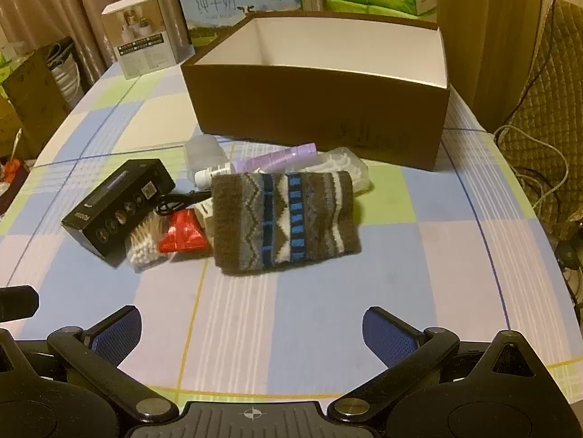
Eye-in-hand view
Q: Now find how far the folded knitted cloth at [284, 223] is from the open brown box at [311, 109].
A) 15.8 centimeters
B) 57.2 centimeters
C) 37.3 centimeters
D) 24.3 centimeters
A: A) 15.8 centimeters
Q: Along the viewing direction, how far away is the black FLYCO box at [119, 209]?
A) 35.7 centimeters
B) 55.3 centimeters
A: A) 35.7 centimeters
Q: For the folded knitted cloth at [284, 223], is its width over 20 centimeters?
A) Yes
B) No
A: B) No
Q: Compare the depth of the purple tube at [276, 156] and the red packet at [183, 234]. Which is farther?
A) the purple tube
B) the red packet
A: A) the purple tube
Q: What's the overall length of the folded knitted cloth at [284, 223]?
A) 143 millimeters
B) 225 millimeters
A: A) 143 millimeters
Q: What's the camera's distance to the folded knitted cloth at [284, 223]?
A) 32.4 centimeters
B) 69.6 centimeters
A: A) 32.4 centimeters
